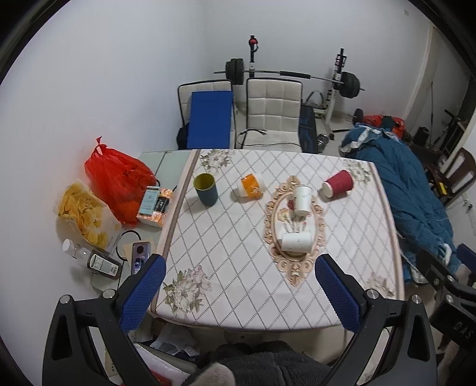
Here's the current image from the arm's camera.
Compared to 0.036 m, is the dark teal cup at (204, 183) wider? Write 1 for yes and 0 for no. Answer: 1
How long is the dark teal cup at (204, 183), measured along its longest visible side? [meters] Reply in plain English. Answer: The longest measurement of the dark teal cup at (204, 183) is around 0.112 m.
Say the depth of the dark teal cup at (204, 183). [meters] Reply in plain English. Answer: In camera coordinates, the dark teal cup at (204, 183) has a depth of 0.595 m.
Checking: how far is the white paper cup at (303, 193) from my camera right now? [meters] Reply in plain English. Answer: The depth of the white paper cup at (303, 193) is 0.575 m.
